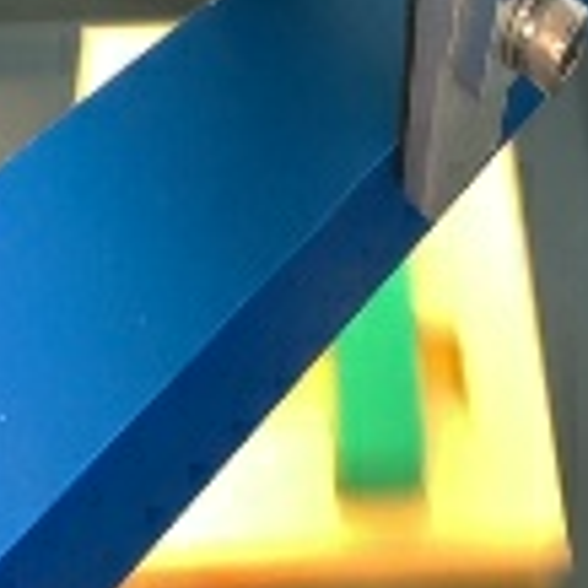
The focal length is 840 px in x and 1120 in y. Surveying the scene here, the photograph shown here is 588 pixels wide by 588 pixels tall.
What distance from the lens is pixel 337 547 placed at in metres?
0.362

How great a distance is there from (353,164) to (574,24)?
3.8 centimetres

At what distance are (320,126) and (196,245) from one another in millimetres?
28

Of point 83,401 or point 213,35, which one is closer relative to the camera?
point 83,401

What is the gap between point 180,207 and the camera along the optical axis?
13.1 centimetres

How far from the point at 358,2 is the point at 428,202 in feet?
0.114

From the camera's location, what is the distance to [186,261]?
4.95 inches

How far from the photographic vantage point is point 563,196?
49.6 centimetres

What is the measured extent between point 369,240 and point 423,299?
265 mm

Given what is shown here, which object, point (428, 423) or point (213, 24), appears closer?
point (213, 24)

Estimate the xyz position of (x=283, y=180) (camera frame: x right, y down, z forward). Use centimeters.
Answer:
(-0.2, -1.4, 13.4)

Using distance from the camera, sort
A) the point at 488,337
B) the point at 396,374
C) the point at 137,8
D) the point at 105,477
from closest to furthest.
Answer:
the point at 105,477 → the point at 396,374 → the point at 488,337 → the point at 137,8

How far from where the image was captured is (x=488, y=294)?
40.9 centimetres

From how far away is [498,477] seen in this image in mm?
372

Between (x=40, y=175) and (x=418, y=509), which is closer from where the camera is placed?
(x=40, y=175)

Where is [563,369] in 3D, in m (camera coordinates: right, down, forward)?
(0.145, 0.030, 0.452)

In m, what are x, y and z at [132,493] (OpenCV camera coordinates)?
(-0.023, 0.021, 0.121)

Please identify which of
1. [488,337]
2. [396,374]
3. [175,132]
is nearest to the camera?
[175,132]

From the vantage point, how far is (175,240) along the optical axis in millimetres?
128

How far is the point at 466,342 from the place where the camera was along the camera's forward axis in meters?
0.398

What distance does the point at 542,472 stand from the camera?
373 millimetres

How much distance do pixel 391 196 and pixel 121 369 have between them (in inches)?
2.15

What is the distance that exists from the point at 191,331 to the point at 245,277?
0.010 meters
